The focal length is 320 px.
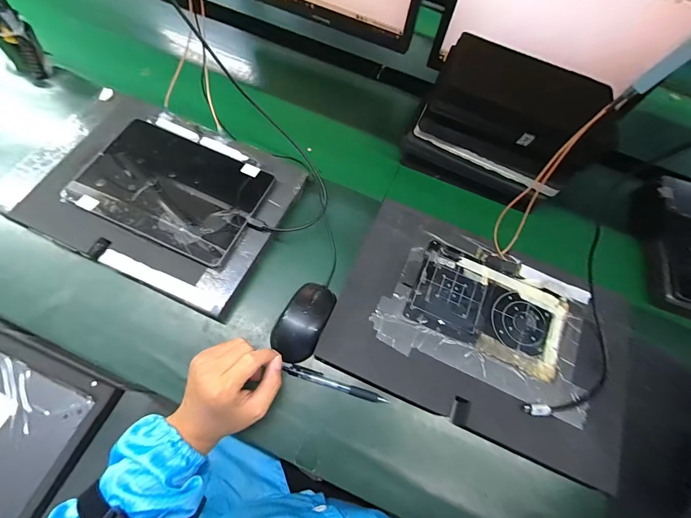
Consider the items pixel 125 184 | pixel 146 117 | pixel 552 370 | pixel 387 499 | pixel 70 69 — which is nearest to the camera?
pixel 387 499

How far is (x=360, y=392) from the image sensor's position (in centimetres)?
41.0

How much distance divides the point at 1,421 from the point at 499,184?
2.654 ft

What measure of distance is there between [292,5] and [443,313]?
0.662m

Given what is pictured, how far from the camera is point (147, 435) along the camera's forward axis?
337 mm

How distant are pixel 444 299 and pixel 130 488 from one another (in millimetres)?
403

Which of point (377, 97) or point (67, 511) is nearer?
point (67, 511)

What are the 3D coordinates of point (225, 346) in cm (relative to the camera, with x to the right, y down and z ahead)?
(-13.7, 10.0, 36.8)

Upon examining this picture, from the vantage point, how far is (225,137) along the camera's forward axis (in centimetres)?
52.4

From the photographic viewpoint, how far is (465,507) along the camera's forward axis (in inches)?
14.63

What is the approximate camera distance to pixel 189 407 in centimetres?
35.0

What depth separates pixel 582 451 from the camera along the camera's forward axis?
38.2cm

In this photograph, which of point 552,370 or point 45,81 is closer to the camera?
point 552,370

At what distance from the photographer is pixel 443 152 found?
0.526 metres

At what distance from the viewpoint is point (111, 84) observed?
1.980 ft

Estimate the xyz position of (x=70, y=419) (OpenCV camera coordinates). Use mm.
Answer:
(-394, 230, 460)

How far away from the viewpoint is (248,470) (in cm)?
50.9

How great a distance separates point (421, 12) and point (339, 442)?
2.396 ft

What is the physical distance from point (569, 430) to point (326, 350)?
12.18 inches

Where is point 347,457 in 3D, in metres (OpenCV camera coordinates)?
(0.002, 0.238, 0.386)

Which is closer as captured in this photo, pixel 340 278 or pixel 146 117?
pixel 340 278

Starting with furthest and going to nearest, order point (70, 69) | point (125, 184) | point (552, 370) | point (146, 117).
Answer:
point (70, 69) > point (146, 117) > point (125, 184) > point (552, 370)

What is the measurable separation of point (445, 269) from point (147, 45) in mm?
754
